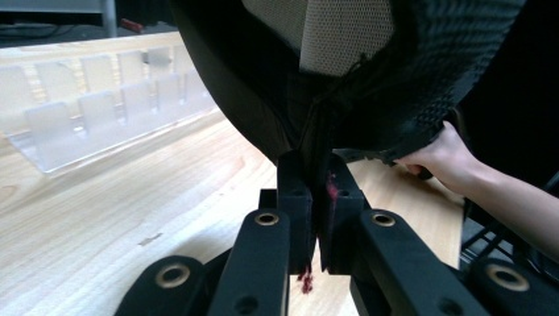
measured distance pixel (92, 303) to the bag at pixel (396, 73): 8.9 inches.
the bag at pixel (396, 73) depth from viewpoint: 2.6 inches.
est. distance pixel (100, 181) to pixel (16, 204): 2.3 inches.
